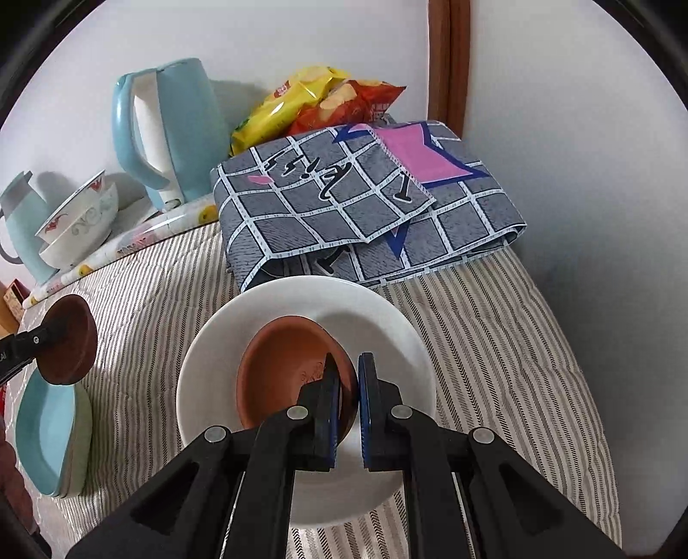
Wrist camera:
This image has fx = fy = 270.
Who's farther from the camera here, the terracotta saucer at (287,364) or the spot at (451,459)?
the terracotta saucer at (287,364)
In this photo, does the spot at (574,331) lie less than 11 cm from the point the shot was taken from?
no
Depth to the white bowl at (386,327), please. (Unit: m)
0.128 m
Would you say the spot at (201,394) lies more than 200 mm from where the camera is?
no
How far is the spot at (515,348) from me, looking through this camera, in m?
0.168 m
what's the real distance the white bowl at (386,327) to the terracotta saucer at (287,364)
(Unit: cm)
5.2 cm
